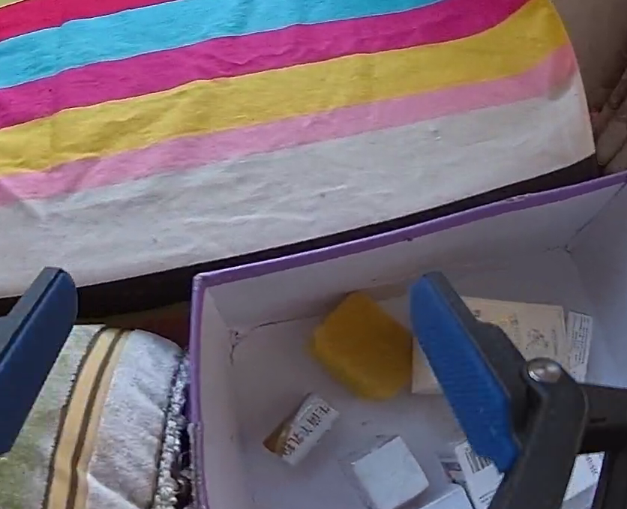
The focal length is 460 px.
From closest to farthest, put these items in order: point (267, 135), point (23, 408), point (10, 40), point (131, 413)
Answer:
1. point (23, 408)
2. point (131, 413)
3. point (267, 135)
4. point (10, 40)

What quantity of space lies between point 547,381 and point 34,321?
4.09 inches

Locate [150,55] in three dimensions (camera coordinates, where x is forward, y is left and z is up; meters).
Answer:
(0.287, 0.114, 0.137)

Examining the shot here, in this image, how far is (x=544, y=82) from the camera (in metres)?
0.290

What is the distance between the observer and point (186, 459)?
19.2 centimetres

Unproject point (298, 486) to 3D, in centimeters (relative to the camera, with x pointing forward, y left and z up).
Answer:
(27.8, 0.4, -15.5)

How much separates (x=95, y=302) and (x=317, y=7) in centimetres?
26.5

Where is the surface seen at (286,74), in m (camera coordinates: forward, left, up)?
(0.285, 0.016, 0.117)

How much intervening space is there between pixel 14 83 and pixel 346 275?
27.1 centimetres

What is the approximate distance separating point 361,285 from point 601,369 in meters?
0.222

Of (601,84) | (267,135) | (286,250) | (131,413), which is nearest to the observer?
(131,413)

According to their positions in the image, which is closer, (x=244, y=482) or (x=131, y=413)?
(x=131, y=413)

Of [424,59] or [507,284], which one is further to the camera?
[507,284]

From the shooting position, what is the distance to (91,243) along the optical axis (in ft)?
0.742

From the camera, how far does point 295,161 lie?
0.256m

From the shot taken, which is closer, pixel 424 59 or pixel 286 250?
pixel 286 250

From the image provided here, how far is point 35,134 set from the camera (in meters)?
0.252

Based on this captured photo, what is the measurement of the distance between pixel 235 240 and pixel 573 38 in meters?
0.823

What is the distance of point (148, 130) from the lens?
0.853 ft

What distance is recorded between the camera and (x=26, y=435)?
14.3cm

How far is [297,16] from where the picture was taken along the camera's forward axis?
0.312 m

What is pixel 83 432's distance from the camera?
15.9cm

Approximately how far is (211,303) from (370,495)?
0.476ft
